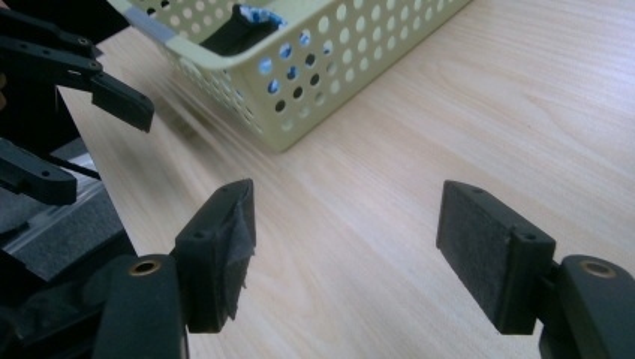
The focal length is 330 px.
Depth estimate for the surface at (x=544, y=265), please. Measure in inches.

2.7in, roughly.

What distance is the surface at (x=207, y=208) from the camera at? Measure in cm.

I'd say 8.2cm.

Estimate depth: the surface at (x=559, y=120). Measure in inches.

About 7.8in from the camera.

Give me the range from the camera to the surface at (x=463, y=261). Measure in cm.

8.8cm, roughly.

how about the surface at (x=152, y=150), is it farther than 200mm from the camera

yes

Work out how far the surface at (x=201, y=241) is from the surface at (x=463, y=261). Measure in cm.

It comes to 6.8cm.

